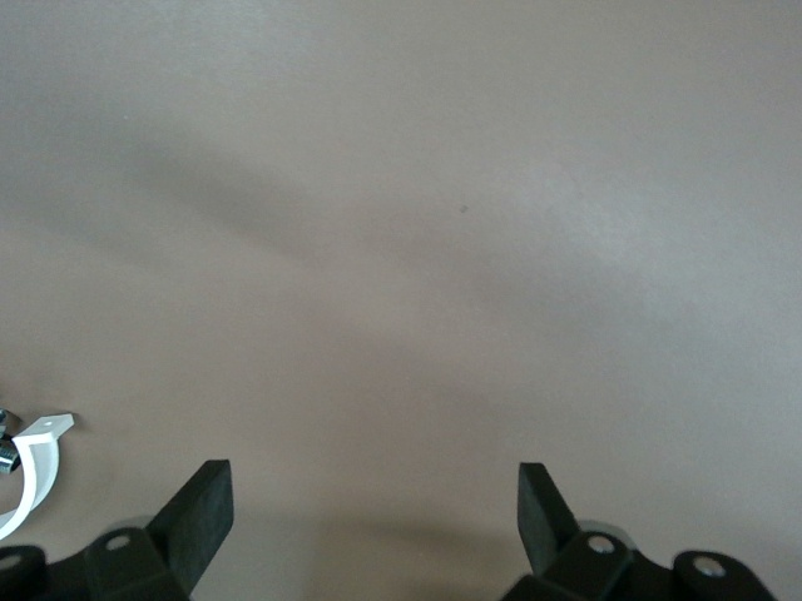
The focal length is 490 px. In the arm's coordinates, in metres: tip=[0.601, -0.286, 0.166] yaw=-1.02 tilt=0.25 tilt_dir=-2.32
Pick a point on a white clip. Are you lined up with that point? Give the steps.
White clip: pixel (38, 443)
Where the gripper would land: (371, 318)
Gap right in the image: about -0.227 m
Gap up in the image: about -0.075 m
Image right, in the arm's axes = (cos(yaw), sin(yaw)) = (cos(-1.02), sin(-1.02)) = (0.523, -0.852)
Image up, in the arm's axes = (-sin(yaw), cos(yaw)) = (0.852, 0.523)
Move = gap right * image right + gap up * image up = -0.227 * (0.523, -0.852) + (-0.075) * (0.852, 0.523) = (-0.183, 0.154) m
Target = tip + move = (0.601, -0.286) + (-0.183, 0.154) = (0.418, -0.132) m
Distance to move = sqrt((-0.183)^2 + 0.154^2) = 0.239 m
Lined up (within 0.02 m)? 0.239 >= 0.02, so no
